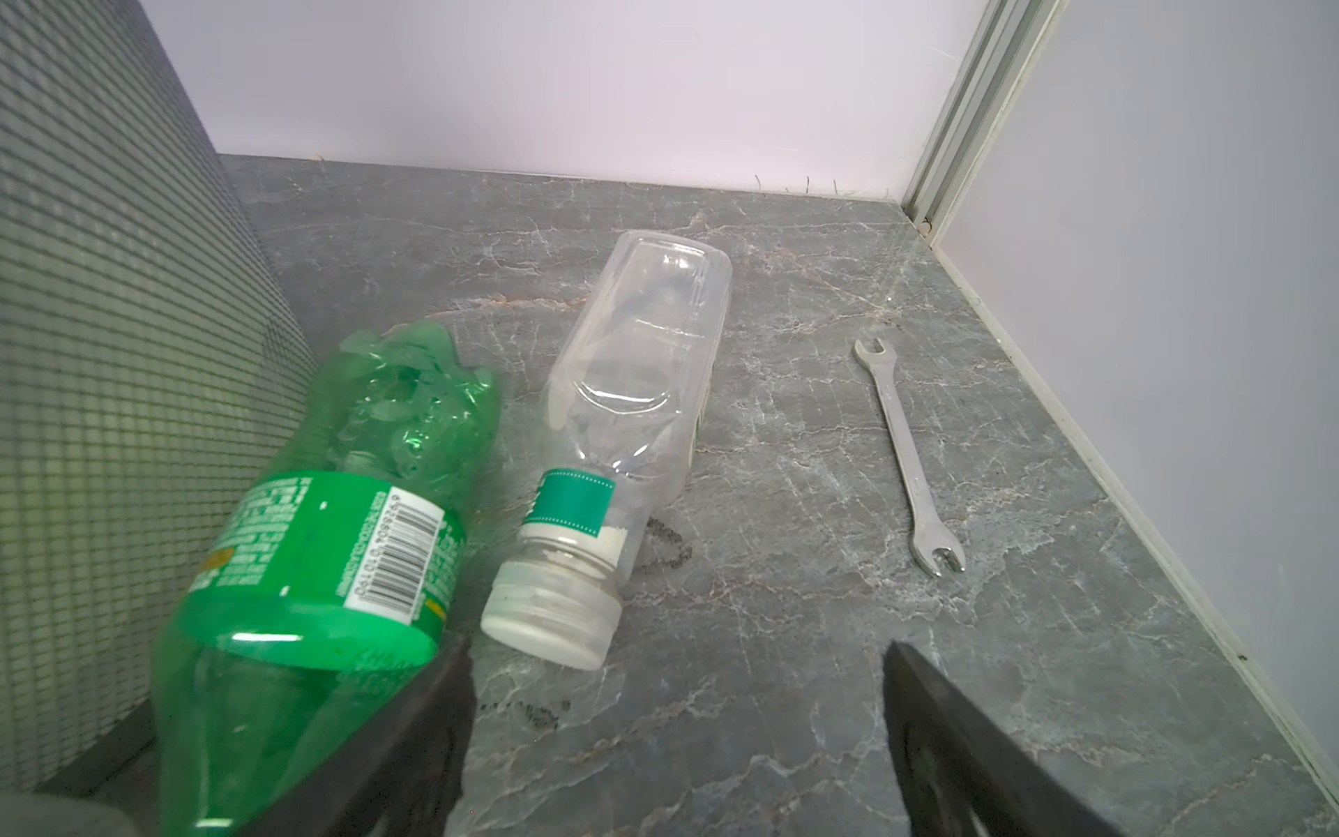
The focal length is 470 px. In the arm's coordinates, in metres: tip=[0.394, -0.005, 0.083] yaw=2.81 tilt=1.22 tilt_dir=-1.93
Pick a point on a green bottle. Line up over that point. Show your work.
Green bottle: at (326, 522)
Going straight down, the gripper lands at: (655, 746)
Gap right in the picture: about -0.088 m
Gap up in the picture: about 0.034 m
Picture right, in the arm's axes = (cos(yaw), sin(yaw)) = (cos(2.81), sin(2.81)) = (-0.946, 0.326)
Picture up, in the arm's axes = (-sin(yaw), cos(yaw)) = (-0.326, -0.946)
Move = gap right * picture right + gap up * picture up = -0.088 * (-0.946, 0.326) + 0.034 * (-0.326, -0.946) = (0.072, -0.061) m
Target = tip + move = (0.394, -0.005) + (0.072, -0.061) = (0.466, -0.066) m
Length of the move = sqrt(0.072^2 + (-0.061)^2) = 0.094 m
Lined up already (within 0.02 m)? 0.094 >= 0.02, so no
